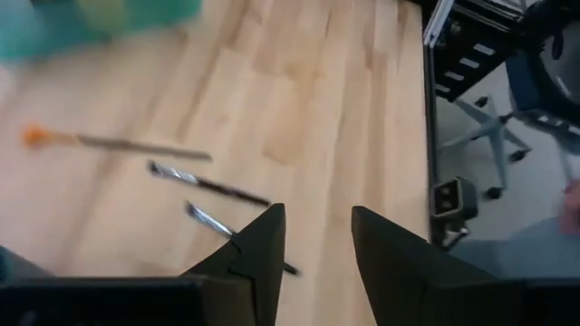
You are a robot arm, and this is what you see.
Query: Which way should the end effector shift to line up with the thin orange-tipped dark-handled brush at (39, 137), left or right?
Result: left
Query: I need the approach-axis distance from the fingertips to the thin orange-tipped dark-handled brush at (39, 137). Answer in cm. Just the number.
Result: 17.8
